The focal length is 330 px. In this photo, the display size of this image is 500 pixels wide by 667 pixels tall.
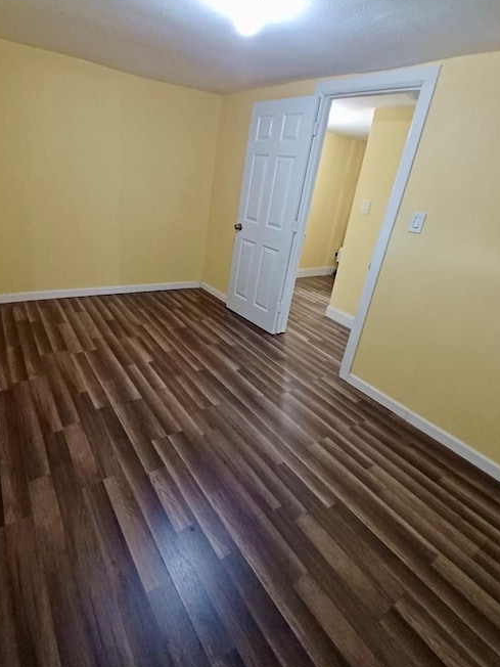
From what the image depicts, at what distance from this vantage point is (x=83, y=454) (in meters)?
1.72

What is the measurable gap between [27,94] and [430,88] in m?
3.10

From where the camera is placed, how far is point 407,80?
2.15m

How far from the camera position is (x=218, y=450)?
1.91m

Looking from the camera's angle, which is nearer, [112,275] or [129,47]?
[129,47]

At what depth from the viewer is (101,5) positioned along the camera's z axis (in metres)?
1.72

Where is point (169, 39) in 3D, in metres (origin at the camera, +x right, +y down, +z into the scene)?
(-0.54, -1.96, 2.09)

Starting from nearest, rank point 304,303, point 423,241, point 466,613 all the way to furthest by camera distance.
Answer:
point 466,613 → point 423,241 → point 304,303

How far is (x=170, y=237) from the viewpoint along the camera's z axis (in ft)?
13.0

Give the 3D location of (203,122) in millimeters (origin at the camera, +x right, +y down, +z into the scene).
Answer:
(-533, -2411, 3640)

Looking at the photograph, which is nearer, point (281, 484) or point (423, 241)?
point (281, 484)

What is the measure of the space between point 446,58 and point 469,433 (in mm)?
2294

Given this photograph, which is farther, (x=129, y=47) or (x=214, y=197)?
(x=214, y=197)

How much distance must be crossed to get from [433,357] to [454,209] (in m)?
0.96

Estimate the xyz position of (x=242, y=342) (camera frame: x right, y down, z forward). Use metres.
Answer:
(-0.08, 0.07, 3.18)

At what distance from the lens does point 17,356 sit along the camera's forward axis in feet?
7.77

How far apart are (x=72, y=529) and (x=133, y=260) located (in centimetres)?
299

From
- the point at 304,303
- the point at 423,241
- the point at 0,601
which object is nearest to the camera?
the point at 0,601

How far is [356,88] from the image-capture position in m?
2.42

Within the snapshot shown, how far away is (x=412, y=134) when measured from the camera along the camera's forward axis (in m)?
2.20

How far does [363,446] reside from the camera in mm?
2195

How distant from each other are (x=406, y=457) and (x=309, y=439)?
2.00ft

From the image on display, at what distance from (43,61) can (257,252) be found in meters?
2.46
